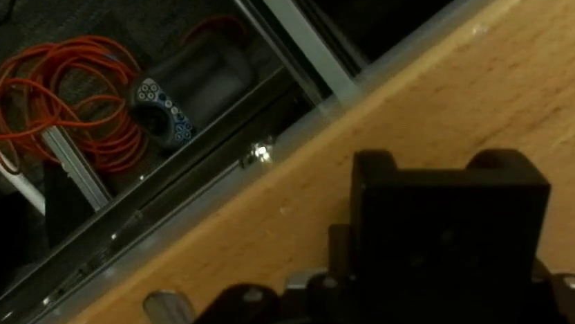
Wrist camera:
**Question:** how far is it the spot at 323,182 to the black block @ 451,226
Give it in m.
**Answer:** 0.06

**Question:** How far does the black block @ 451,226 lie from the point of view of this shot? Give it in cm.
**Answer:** 12

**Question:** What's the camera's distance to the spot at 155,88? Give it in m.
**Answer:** 1.08

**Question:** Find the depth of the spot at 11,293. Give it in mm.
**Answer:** 519

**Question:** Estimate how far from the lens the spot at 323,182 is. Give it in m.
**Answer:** 0.17

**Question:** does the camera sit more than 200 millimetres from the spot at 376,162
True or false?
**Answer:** False

